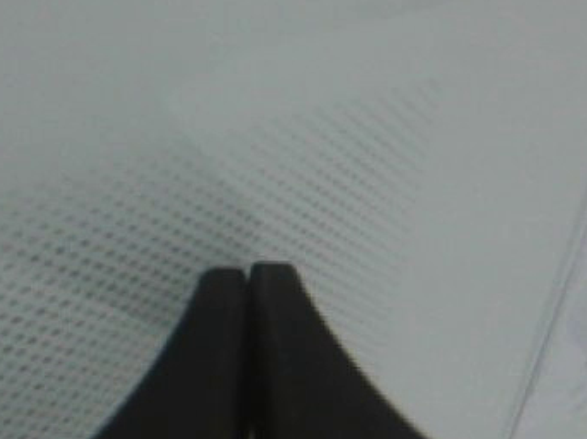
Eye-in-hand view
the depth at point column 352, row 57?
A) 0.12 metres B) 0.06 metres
A) 0.12 metres
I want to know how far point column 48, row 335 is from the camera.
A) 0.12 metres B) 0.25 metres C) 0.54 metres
A) 0.12 metres
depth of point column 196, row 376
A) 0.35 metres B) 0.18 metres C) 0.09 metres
C) 0.09 metres
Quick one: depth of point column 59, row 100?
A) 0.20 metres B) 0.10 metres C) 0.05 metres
B) 0.10 metres
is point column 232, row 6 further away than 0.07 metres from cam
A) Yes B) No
A) Yes
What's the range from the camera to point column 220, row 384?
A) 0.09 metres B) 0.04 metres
A) 0.09 metres
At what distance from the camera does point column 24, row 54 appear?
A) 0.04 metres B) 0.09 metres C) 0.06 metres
B) 0.09 metres
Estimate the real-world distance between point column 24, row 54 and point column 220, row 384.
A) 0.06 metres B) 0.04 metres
B) 0.04 metres
